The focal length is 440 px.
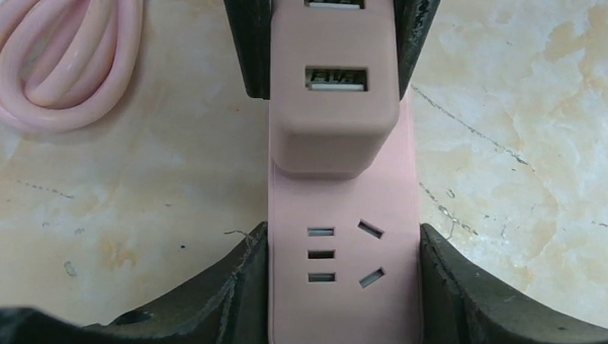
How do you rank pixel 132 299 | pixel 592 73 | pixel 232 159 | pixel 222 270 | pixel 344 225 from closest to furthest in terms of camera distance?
pixel 222 270 < pixel 344 225 < pixel 132 299 < pixel 232 159 < pixel 592 73

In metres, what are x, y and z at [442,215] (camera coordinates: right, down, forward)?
(0.053, 0.016, 0.162)

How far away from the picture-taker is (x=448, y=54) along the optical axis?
19.5cm

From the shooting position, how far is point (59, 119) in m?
0.17

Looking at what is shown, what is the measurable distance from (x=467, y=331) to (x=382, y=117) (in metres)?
0.04

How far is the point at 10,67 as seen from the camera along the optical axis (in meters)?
0.18

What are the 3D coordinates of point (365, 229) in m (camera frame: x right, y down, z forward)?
(0.018, 0.017, 0.126)

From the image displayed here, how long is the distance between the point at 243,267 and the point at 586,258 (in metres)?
0.13

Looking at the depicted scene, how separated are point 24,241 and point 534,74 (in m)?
0.21

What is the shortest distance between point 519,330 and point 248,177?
0.395 ft

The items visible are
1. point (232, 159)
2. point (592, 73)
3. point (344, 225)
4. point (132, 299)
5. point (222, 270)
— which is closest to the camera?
point (222, 270)

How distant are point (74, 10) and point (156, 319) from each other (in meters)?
0.17

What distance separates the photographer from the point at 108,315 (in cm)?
14.6

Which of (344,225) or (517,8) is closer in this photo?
(344,225)

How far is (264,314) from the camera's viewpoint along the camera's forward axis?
116 millimetres

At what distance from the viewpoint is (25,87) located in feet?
0.58

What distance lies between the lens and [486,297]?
0.271ft

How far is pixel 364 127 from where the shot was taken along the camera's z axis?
0.287 ft

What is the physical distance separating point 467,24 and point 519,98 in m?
0.04

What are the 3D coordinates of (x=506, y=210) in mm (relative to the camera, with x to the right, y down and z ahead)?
(79, 15, 163)

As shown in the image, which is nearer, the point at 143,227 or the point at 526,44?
the point at 143,227

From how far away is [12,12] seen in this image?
184 millimetres
